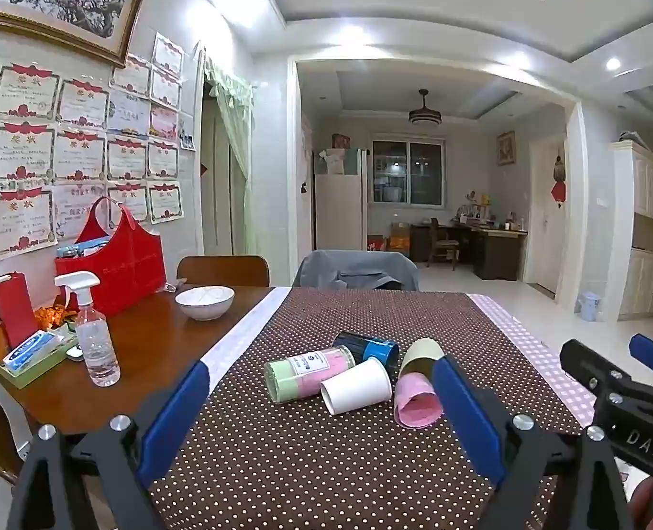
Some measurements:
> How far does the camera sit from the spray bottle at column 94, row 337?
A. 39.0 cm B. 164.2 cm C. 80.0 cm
A
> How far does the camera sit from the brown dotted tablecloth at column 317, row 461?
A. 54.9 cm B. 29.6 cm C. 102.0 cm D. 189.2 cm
B
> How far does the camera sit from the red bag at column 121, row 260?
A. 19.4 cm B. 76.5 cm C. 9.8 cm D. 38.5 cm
B
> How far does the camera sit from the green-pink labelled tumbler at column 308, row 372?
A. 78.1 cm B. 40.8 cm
B
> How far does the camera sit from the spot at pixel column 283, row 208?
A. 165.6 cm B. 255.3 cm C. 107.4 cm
B
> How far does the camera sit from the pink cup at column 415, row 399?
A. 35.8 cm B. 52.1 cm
A
